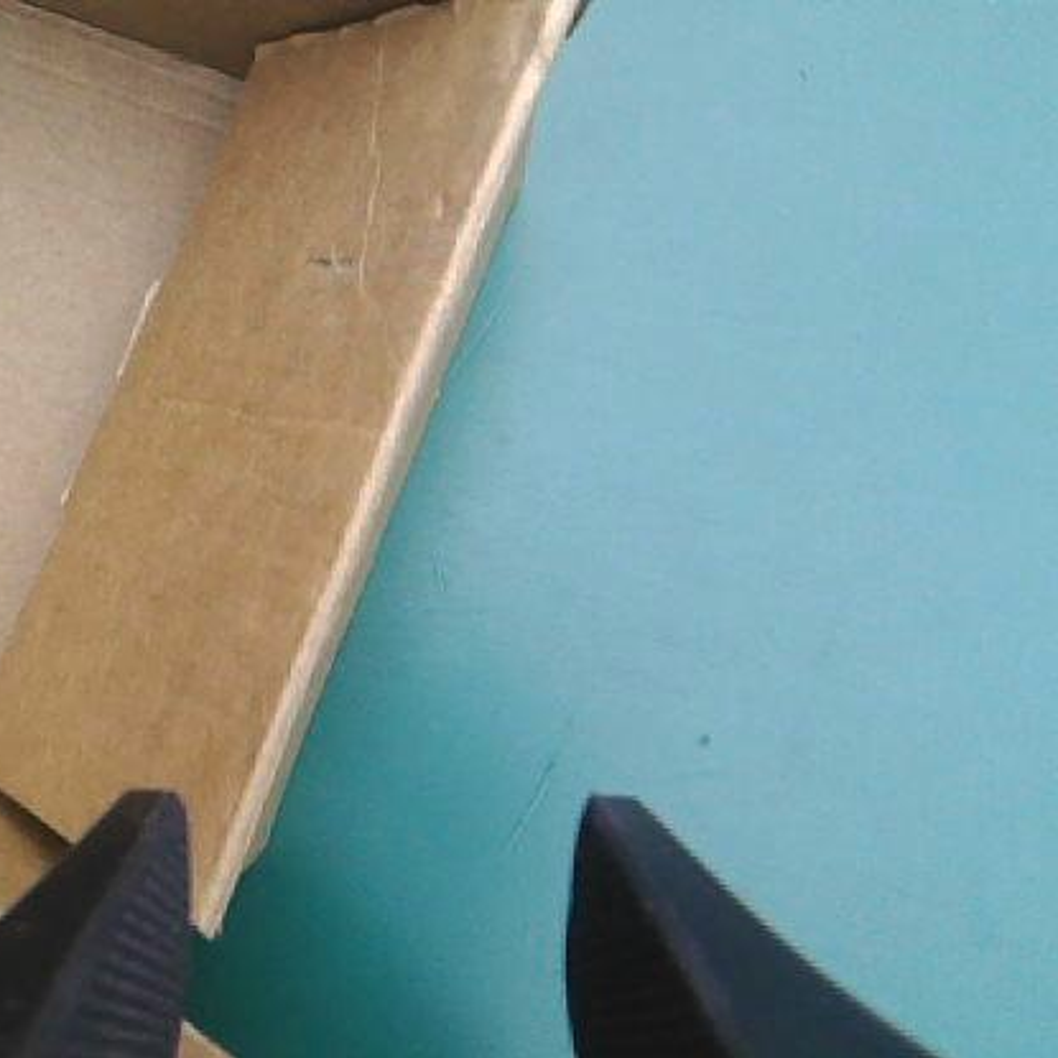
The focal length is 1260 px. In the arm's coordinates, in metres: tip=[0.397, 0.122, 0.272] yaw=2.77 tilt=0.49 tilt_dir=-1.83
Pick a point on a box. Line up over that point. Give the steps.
Box: pixel (1, 342)
Where the gripper would land: (410, 779)
Offset right in the image ≈ -0.103 m
Offset up in the image ≈ 0.105 m
Image right, in the arm's axes = (cos(yaw), sin(yaw)) = (cos(2.77), sin(2.77)) = (-0.932, 0.363)
Image up, in the arm's axes = (-sin(yaw), cos(yaw)) = (-0.363, -0.932)
Move = offset right × image right + offset up × image up = -0.103 × (-0.932, 0.363) + 0.105 × (-0.363, -0.932) = (0.058, -0.135) m
Goal = tip + move = (0.397, 0.122) + (0.058, -0.135) = (0.455, -0.013) m
Distance to move = √(0.058² + (-0.135)²) = 0.147 m
Already lined up (within 0.02 m)? 0.147 ≥ 0.02, so no
